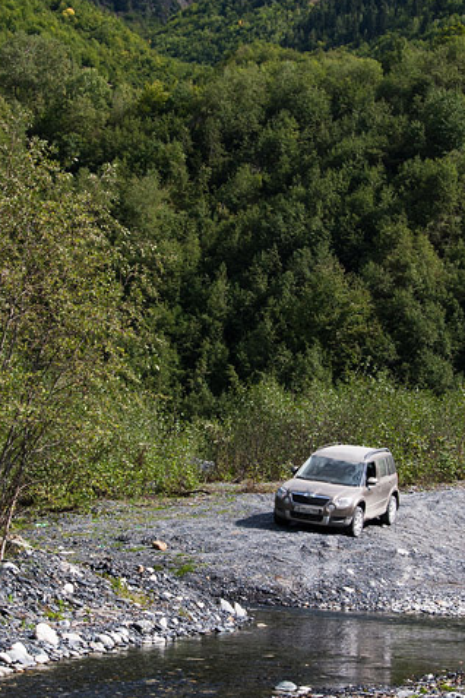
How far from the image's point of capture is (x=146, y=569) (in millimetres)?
15600

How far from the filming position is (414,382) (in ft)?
200

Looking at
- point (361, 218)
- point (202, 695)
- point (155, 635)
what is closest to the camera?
point (202, 695)

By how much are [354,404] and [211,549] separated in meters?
14.7

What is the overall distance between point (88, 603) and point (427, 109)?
74.9m

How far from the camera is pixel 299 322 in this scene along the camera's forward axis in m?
67.2

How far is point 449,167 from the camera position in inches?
2951

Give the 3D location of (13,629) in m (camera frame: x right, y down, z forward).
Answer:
(-2.75, 3.54, 11.44)

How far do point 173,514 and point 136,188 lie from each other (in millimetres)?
57440

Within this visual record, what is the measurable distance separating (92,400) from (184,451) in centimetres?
1328

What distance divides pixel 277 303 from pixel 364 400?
37469 mm

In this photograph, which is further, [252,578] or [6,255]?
[252,578]

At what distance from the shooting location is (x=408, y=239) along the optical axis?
70561 mm

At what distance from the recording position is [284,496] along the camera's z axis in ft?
67.4

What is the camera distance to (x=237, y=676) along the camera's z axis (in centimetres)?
1103

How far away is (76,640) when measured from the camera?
11.8 meters

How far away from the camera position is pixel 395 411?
31487 mm

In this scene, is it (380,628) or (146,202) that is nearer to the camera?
(380,628)

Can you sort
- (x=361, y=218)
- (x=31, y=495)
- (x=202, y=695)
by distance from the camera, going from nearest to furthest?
1. (x=202, y=695)
2. (x=31, y=495)
3. (x=361, y=218)

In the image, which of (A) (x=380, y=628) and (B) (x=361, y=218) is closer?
(A) (x=380, y=628)

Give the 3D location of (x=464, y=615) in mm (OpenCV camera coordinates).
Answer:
(4014, 4615, 16083)

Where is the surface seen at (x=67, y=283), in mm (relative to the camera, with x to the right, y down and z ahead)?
(-2536, -1012, 14250)

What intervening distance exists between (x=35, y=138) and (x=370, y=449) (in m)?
11.3
